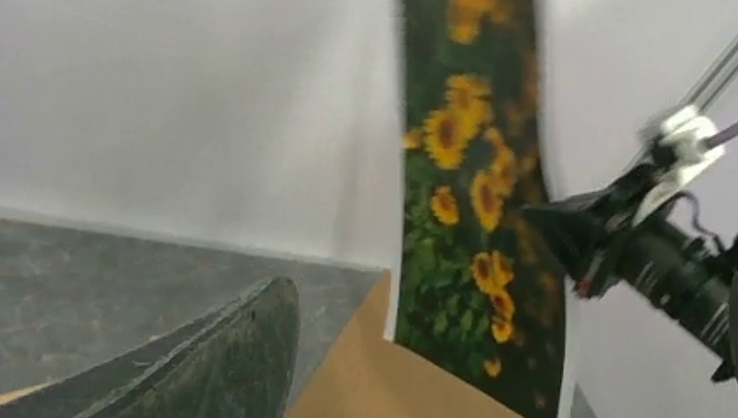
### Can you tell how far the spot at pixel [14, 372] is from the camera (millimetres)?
Approximately 731 mm.

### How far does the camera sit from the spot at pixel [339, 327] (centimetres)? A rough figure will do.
It's 97 cm away.

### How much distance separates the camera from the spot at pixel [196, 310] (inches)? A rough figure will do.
Estimated at 35 in.

